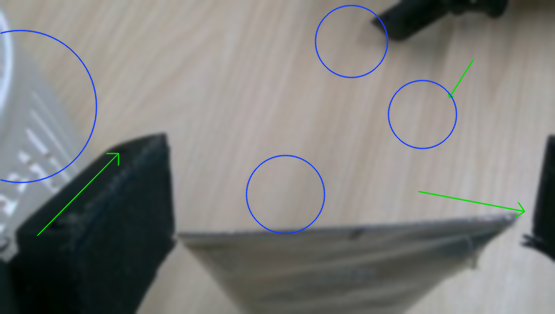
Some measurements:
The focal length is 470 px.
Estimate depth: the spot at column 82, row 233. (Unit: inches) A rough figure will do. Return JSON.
{"answer_in": 3}
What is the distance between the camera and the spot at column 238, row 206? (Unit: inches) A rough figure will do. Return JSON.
{"answer_in": 9}
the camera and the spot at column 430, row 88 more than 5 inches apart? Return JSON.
{"answer": true}
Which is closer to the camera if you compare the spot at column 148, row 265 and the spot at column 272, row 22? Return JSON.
{"answer": "spot at column 148, row 265"}
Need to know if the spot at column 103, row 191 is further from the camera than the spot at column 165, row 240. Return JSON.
{"answer": false}
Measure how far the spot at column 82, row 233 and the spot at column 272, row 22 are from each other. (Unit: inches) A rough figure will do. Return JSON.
{"answer_in": 10}
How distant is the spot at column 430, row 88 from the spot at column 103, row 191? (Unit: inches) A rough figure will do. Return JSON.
{"answer_in": 9}
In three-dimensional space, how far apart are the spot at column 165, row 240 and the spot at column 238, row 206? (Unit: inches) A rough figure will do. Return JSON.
{"answer_in": 5}
